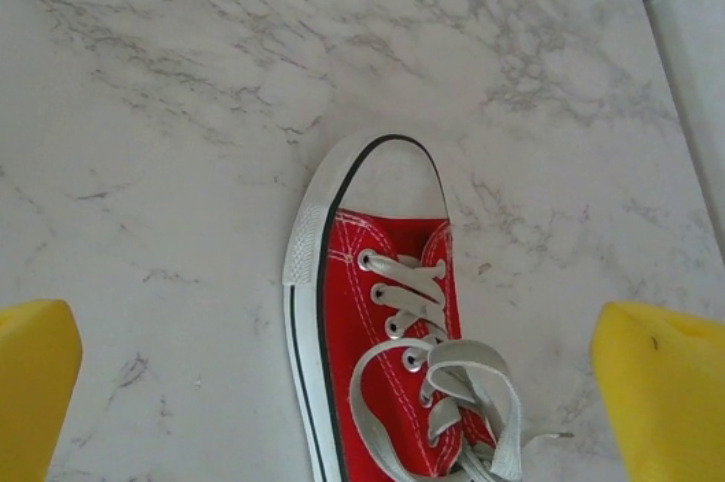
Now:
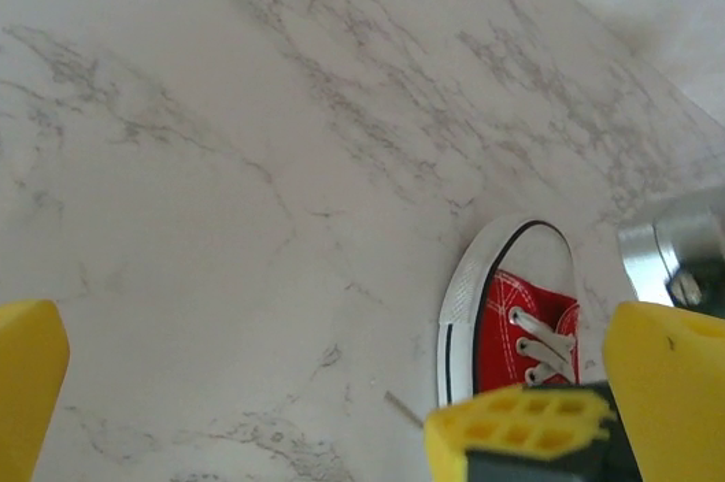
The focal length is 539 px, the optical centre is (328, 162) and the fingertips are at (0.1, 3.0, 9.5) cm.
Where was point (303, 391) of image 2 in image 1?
[95, 427]
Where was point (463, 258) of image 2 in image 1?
[303, 200]
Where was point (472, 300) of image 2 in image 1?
[311, 254]
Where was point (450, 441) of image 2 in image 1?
out of view
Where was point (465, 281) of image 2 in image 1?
[303, 230]
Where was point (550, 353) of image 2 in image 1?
[410, 296]
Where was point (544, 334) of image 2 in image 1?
[402, 274]
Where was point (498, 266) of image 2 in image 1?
[338, 205]
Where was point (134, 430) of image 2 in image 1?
out of view
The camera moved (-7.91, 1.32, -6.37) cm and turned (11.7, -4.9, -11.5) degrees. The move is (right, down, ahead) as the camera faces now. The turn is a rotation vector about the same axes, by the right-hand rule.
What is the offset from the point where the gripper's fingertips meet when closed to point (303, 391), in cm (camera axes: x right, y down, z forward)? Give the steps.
Same point in image 1: (95, 427)
Lens distortion: small
Corrected for the turn = (95, 427) rotated by (-11.7, 4.9, 11.5) degrees = (61, 511)
Parallax in x = 61 - 303 = -242 px
Pixels from centre = 61 - 328 = -267 px
Depth = (focal length × move right - pixels from centre × move ahead) / parallax = (539 × (-7.91) - (-267) × (-6.37)) / (-242) = (-4263.49 - 1700.79) / (-242) = -5964.28 / (-242) = 24.6 cm
Right of the camera ≈ -1.2 cm
Down from the camera ≈ 10.6 cm
From the fingertips = (right, down, depth) - fingertips = (-1.2, 10.6, 24.6) - (0.1, 3.0, 9.5) = (-1.3, 7.6, 15.1) cm
Between the fingers? no
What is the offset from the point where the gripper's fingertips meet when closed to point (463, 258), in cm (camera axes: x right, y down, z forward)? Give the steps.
Same point in image 1: (303, 200)
Lens distortion: small
Corrected for the turn = (303, 200) rotated by (-11.7, 4.9, 11.5) degrees = (330, 312)
Parallax in x = 330 - 463 = -133 px
Pixels from centre = 330 - 328 = 2 px
Depth = (focal length × move right - pixels from centre × move ahead) / parallax = (539 × (-7.91) - 2 × (-6.37)) / (-133) = (-4263.49 - (-12.74)) / (-133) = -4250.75 / (-133) = 32.0 cm
Right of the camera = (x - centre x) × depth / focal length = (463 - 328) × 32.0 / 539 = 8.0 cm
Down from the camera = (y - centre y) × depth / focal length = (258 - 162) × 32.0 / 539 = 5.7 cm
From the fingertips = (right, down, depth) - fingertips = (8.0, 5.7, 32.0) - (0.1, 3.0, 9.5) = (7.9, 2.7, 22.5) cm
Between the fingers? no
